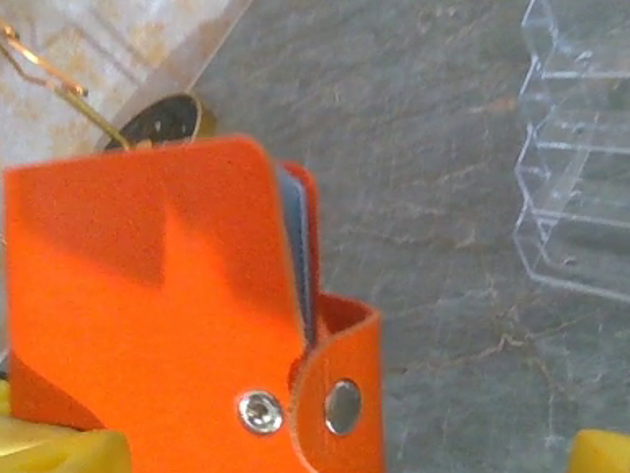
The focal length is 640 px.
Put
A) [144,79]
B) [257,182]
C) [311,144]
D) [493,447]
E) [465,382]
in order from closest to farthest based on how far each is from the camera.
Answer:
[257,182]
[493,447]
[465,382]
[311,144]
[144,79]

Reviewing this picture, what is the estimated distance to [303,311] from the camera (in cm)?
11.8

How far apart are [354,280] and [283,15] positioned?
0.361 metres

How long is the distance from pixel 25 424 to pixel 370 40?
0.450 meters

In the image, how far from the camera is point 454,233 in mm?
365

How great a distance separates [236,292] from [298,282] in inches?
0.47

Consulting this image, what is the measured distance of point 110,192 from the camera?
0.129 meters

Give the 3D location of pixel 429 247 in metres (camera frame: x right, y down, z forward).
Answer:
(0.067, 0.007, 0.370)

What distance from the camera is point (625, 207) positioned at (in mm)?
288

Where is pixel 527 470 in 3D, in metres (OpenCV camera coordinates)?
(0.091, 0.100, 0.272)

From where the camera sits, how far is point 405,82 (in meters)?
0.469

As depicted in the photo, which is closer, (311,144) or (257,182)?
(257,182)

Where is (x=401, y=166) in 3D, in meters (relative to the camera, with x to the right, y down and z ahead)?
(0.058, -0.047, 0.422)

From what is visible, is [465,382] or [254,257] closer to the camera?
[254,257]

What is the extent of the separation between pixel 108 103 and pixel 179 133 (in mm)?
174

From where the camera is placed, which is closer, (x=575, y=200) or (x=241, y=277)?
(x=241, y=277)

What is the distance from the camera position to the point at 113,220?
0.130 metres

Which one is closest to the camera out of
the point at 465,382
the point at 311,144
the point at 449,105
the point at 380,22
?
the point at 465,382

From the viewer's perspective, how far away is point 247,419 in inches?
4.75

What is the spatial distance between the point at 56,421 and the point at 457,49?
39.3 centimetres

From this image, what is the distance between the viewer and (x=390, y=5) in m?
0.539

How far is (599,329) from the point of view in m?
0.286
